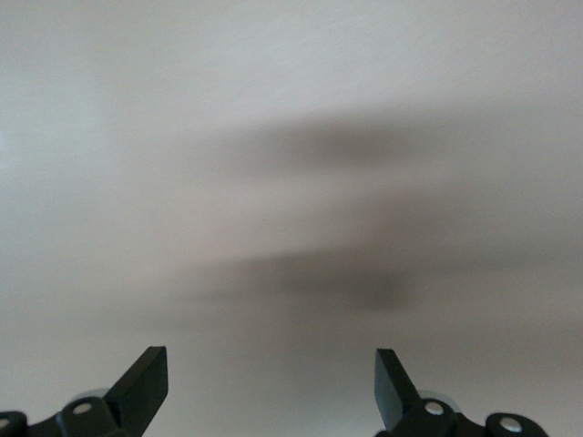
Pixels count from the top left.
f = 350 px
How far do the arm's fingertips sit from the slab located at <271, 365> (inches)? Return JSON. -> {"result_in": 4.6}
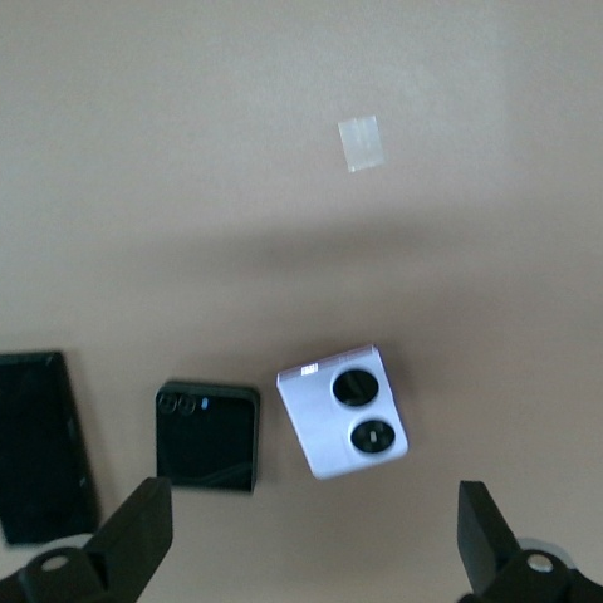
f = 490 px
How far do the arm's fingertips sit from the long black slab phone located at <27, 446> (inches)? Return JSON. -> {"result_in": 11.7}
